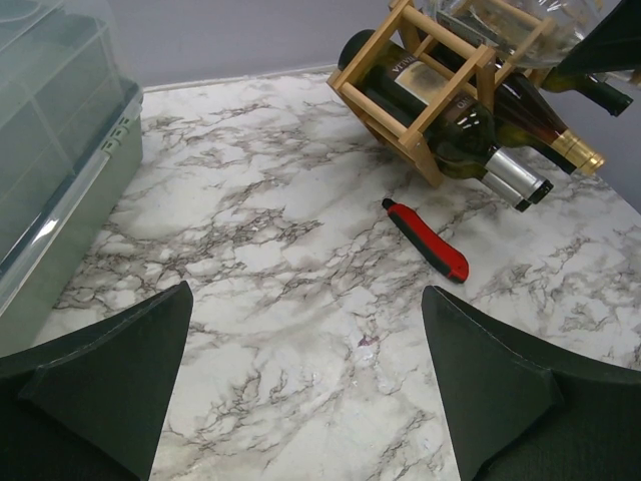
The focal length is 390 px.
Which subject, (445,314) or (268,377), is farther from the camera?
(268,377)

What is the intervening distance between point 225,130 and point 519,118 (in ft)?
1.380

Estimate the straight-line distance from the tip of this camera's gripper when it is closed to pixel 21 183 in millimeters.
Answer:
288

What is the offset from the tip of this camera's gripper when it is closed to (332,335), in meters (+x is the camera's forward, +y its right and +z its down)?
(0.297, 0.016, 0.083)

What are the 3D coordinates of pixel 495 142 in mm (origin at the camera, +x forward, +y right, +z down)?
(429, 189, -113)

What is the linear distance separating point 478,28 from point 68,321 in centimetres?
54.7

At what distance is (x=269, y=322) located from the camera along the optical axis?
44.0 cm

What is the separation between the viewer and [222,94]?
650mm

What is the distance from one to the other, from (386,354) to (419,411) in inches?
2.68

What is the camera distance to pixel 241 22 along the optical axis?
0.625m

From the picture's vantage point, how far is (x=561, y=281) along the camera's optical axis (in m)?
0.559

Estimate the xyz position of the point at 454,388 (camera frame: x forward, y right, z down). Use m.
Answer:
(0.116, 0.039, 0.042)

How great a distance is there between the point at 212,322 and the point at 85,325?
0.127m

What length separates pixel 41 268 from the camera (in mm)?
344

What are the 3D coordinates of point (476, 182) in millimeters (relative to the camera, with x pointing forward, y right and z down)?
(644, 251, -103)

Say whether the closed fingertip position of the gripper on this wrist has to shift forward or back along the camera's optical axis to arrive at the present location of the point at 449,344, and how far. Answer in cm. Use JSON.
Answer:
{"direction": "back", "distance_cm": 2.9}

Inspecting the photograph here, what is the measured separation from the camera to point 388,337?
0.458 meters

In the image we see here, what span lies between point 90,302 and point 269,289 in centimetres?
19.1

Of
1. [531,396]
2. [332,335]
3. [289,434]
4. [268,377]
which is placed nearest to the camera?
[531,396]

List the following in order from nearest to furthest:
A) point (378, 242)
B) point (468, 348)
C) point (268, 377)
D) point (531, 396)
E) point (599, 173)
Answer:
point (531, 396)
point (468, 348)
point (268, 377)
point (378, 242)
point (599, 173)

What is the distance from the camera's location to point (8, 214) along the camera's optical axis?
0.981 ft

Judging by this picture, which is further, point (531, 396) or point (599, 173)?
point (599, 173)

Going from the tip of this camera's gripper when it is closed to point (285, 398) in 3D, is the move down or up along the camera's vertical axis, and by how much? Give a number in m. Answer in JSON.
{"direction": "down", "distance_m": 0.136}

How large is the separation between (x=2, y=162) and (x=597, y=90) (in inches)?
28.51

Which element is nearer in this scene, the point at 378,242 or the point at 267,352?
the point at 267,352

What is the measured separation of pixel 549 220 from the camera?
2.060 feet

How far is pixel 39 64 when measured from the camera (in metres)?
0.309
